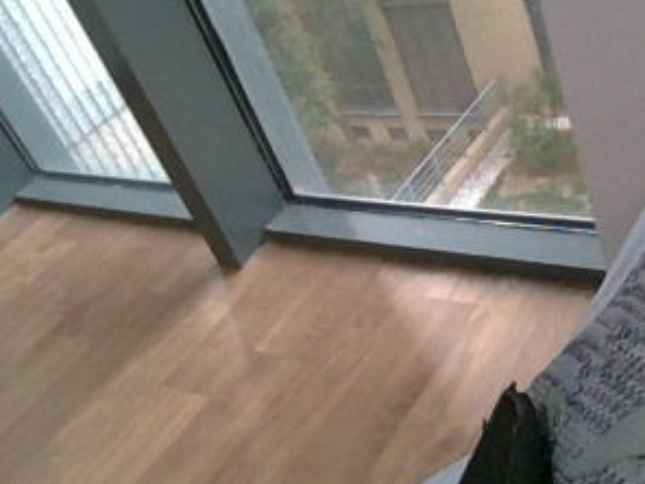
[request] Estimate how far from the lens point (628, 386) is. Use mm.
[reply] 82
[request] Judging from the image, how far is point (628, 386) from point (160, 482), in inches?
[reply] 47.2
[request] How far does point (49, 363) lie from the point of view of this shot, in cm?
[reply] 157.9
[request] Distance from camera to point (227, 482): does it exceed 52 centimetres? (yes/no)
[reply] Yes
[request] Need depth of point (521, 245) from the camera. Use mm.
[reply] 1286
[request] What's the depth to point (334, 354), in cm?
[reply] 130.1
